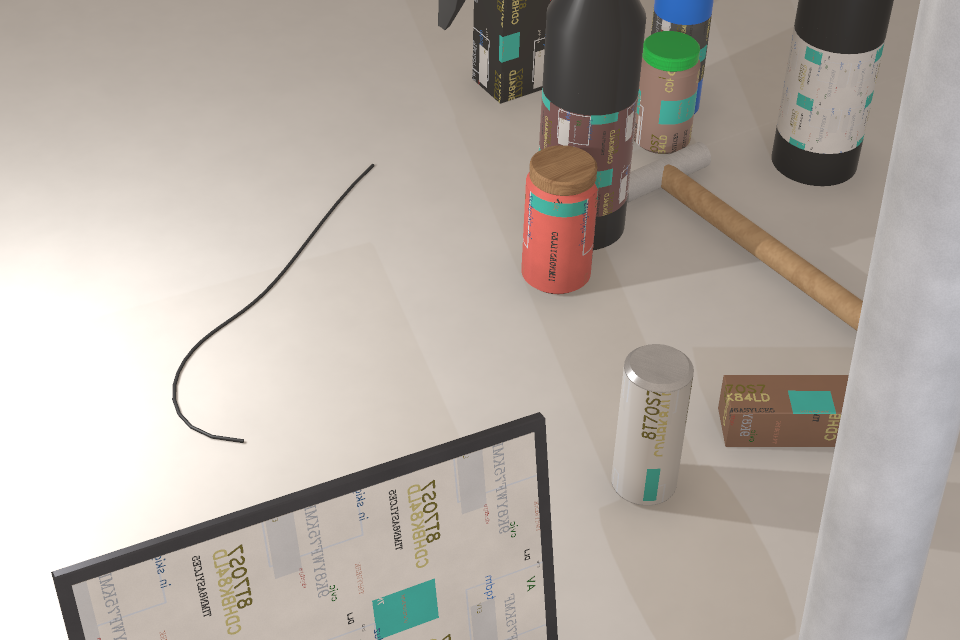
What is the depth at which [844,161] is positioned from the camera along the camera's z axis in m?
1.593

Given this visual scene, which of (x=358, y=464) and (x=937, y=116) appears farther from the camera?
(x=358, y=464)

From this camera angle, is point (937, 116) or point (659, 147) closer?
point (937, 116)

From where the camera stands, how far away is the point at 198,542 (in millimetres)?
975

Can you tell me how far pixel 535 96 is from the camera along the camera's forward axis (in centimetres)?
171.9

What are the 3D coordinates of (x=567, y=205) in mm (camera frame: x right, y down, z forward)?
(77, -101, 1395)

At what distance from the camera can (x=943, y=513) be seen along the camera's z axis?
1276 millimetres

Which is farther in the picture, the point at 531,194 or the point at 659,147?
the point at 659,147

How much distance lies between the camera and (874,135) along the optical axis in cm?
167.8

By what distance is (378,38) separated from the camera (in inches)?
70.95

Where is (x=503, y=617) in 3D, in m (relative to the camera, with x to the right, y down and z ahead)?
(0.017, 0.209, 1.116)

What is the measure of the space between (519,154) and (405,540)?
0.676 meters

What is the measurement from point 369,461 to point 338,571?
0.276 m

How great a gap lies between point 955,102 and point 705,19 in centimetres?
96.8

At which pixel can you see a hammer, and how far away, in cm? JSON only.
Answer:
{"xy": [740, 228], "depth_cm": 151.5}

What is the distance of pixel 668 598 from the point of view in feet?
3.950

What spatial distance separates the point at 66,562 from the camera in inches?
47.92

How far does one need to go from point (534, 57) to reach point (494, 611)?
76.0 centimetres
